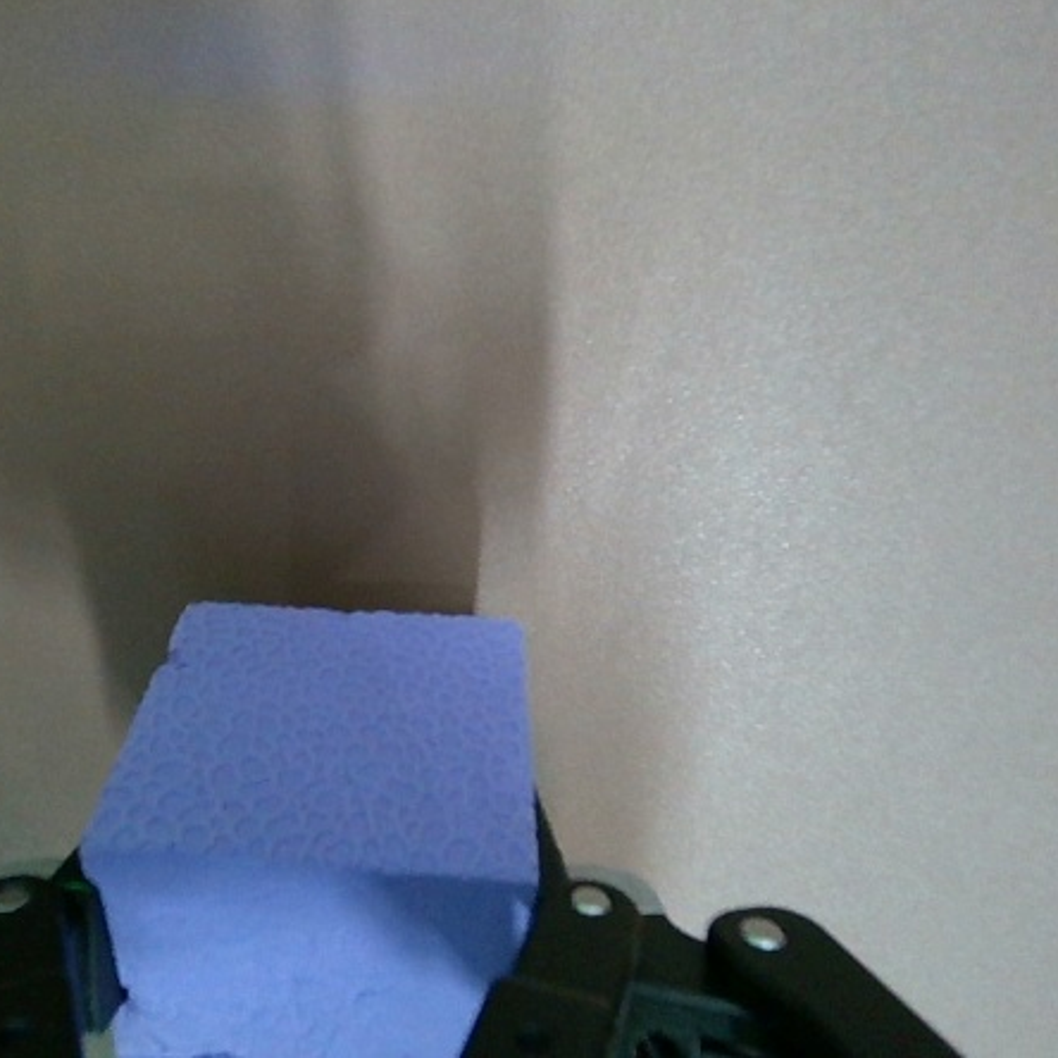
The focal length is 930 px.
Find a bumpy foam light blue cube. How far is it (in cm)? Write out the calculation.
Location: (315, 856)
Opposite edges: (89, 831), (532, 831)
Size in pixels = 532 - 89 = 443 px
Physical size ≈ 5.4 cm
Distance = focal length * physical size / size in pixels = 930 * 5.4 / 443 = 11.3 cm
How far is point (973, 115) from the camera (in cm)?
14.1
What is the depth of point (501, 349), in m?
0.161
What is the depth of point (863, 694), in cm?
18.1
